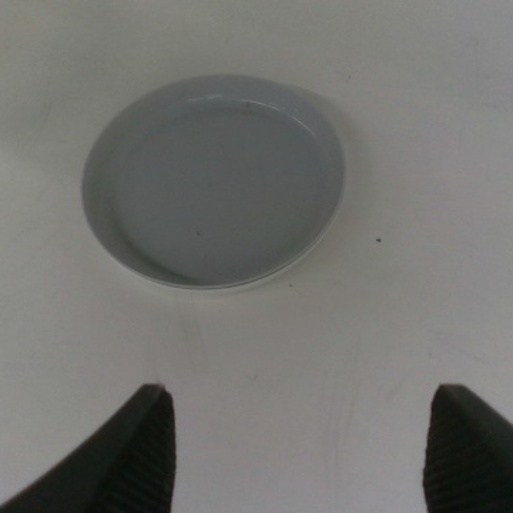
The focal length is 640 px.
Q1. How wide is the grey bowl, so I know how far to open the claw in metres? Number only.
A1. 0.183

